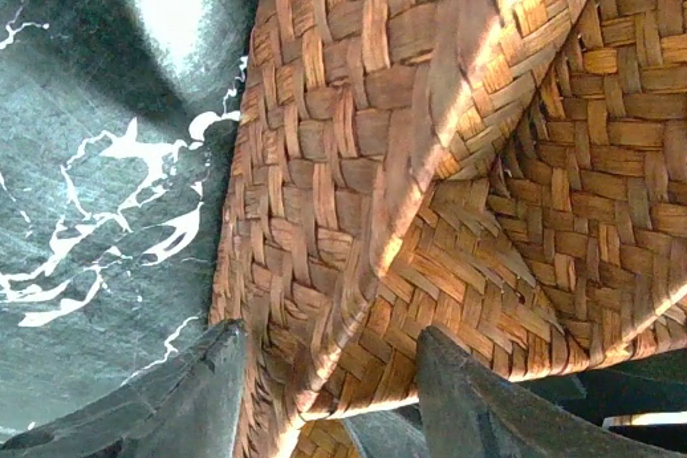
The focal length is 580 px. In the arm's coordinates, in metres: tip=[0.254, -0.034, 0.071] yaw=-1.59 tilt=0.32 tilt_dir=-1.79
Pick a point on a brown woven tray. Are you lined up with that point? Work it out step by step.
Brown woven tray: pixel (547, 243)
Spot straight below the gripper: (326, 334)
Error right in the picture: about 0.078 m
Error up in the picture: about -0.012 m (measured in the arm's xy plane; from this camera angle, the point appears above the landing spot)
Picture right, in the arm's axes = (cos(yaw), sin(yaw)) = (cos(-1.59), sin(-1.59)) = (-0.019, -1.000)
Picture up, in the arm's axes = (-sin(yaw), cos(yaw)) = (1.000, -0.019)
Move = error right * picture right + error up * picture up = 0.078 * (-0.019, -1.000) + (-0.012) * (1.000, -0.019) = (-0.013, -0.078) m
Target = tip + move = (0.254, -0.034) + (-0.013, -0.078) = (0.241, -0.112) m
Length of the move = sqrt((-0.013)^2 + (-0.078)^2) = 0.079 m
Lined up (within 0.02 m)? 0.079 >= 0.02, so no
